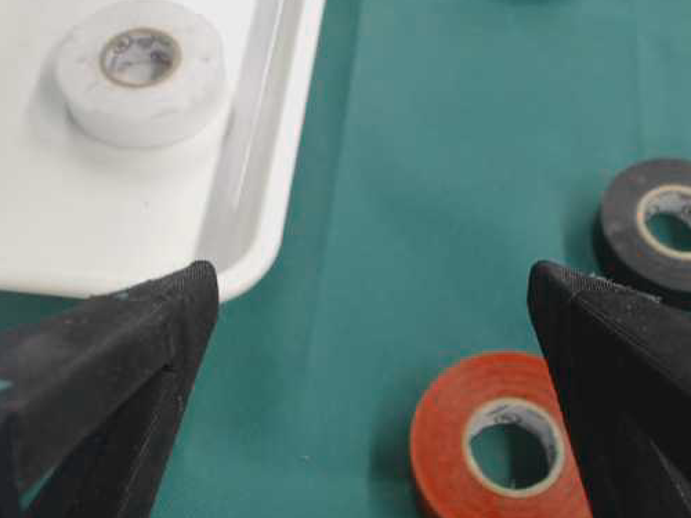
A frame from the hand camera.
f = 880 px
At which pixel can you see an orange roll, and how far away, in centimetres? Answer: (x=505, y=448), 33.1 cm
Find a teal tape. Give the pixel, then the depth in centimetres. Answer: not found
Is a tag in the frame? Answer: no
